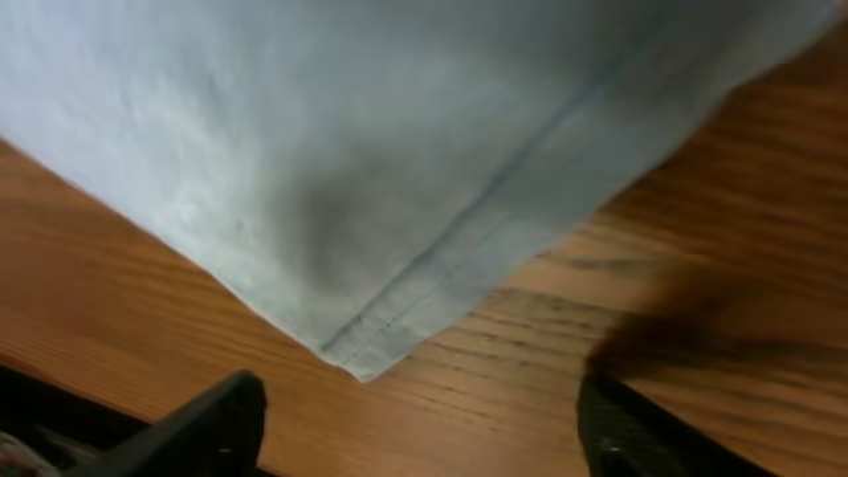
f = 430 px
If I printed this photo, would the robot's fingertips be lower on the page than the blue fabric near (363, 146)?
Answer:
Yes
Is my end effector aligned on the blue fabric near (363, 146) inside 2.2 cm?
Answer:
No
